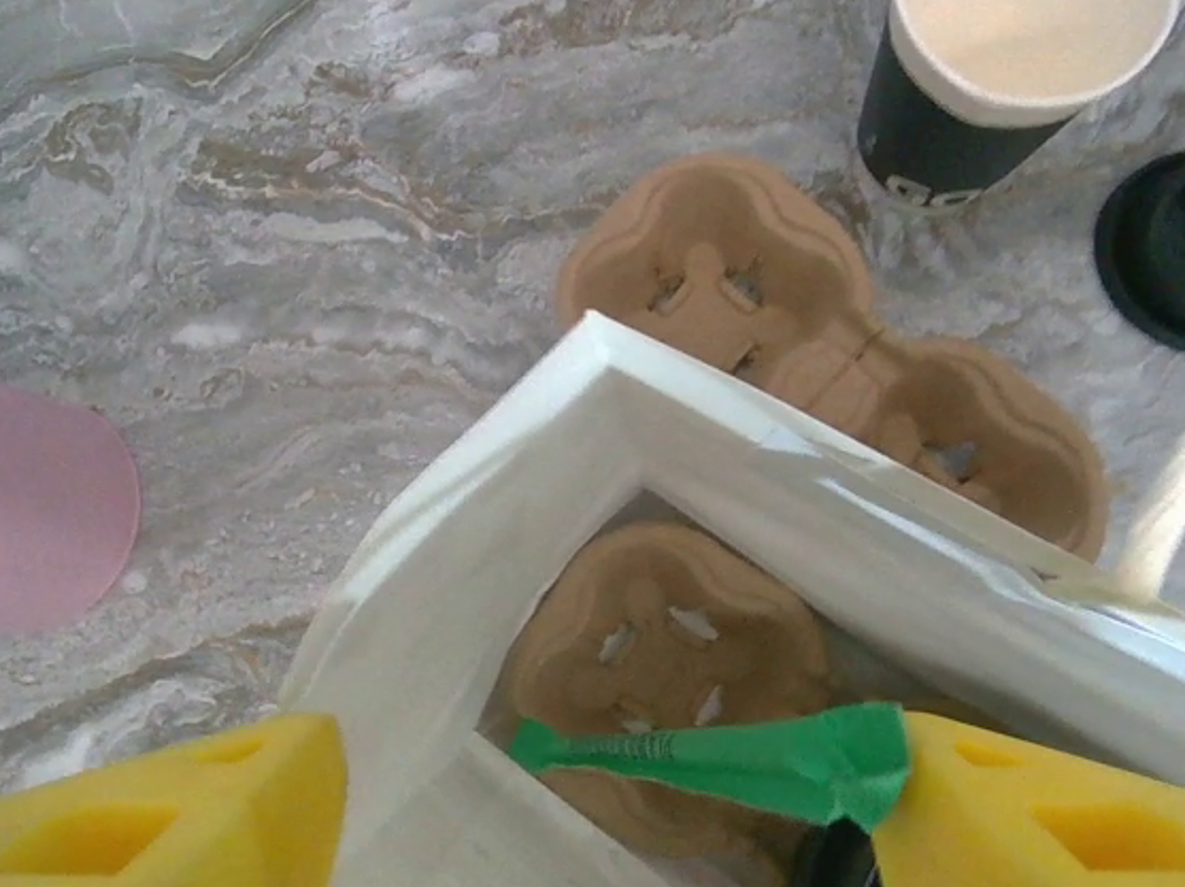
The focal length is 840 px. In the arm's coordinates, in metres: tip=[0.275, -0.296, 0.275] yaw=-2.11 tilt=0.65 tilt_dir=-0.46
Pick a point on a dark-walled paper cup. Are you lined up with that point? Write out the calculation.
Dark-walled paper cup: pixel (1011, 28)
Spot straight below the gripper: (645, 658)
Gap right in the image ≈ 0.121 m
Gap up in the image ≈ 0.197 m
Image right, in the arm's axes = (cos(yaw), sin(yaw)) = (cos(-2.11), sin(-2.11)) = (-0.513, -0.858)
Image up, in the arm's axes = (-sin(yaw), cos(yaw)) = (0.858, -0.513)
Move = gap right · image right + gap up · image up = 0.121 · (-0.513, -0.858) + 0.197 · (0.858, -0.513) = (0.107, -0.205) m
Goal = tip + move = (0.275, -0.296) + (0.107, -0.205) = (0.382, -0.501) m
Length of the move = √(0.107² + (-0.205)²) = 0.231 m
Lined up (within 0.02 m)? 0.231 ≥ 0.02, so no
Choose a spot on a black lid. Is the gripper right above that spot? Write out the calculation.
Black lid: pixel (1181, 226)
Spot straight below the gripper: (645, 658)
Gap right in the image ≈ 0.222 m
Gap up in the image ≈ 0.171 m
Image right, in the arm's axes = (cos(yaw), sin(yaw)) = (cos(-2.11), sin(-2.11)) = (-0.513, -0.858)
Image up, in the arm's axes = (-sin(yaw), cos(yaw)) = (0.858, -0.513)
Move = gap right · image right + gap up · image up = 0.222 · (-0.513, -0.858) + 0.171 · (0.858, -0.513) = (0.033, -0.278) m
Goal = tip + move = (0.275, -0.296) + (0.033, -0.278) = (0.308, -0.574) m
Length of the move = √(0.033² + (-0.278)²) = 0.280 m
Lined up (within 0.02 m)? 0.280 ≥ 0.02, so no
